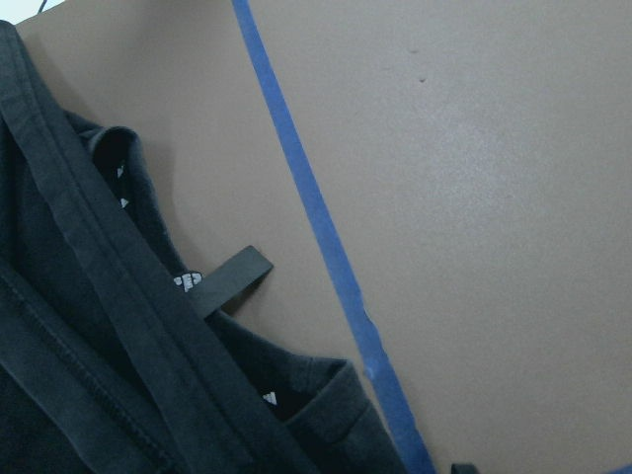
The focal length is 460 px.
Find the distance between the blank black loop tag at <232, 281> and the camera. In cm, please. 20.6 centimetres
